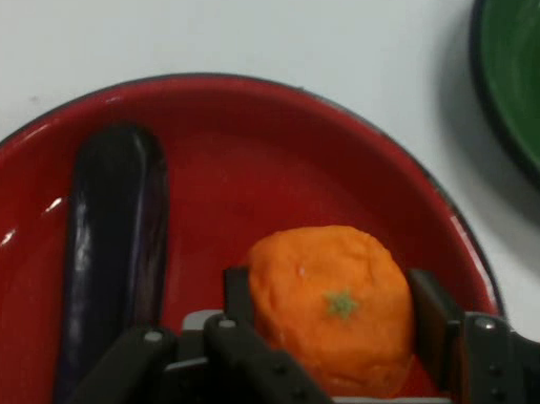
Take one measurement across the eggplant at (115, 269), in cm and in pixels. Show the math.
Physical size ≈ 4.2 cm
Edges: (64, 265), (164, 273)
Apparent size = √((164 − 64)² + (273 − 265)²) = 100 px
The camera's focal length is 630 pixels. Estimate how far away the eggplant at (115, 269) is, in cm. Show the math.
Depth = focal length × physical size ÷ apparent size = 630 × 4.2 ÷ 100 = 26.5 cm
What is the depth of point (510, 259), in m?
0.271
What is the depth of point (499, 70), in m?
0.285
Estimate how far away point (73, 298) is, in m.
0.243
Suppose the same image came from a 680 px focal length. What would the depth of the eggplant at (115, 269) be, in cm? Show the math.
Depth = focal length × physical size ÷ apparent size = 680 × 4.2 ÷ 100 = 28.6 cm
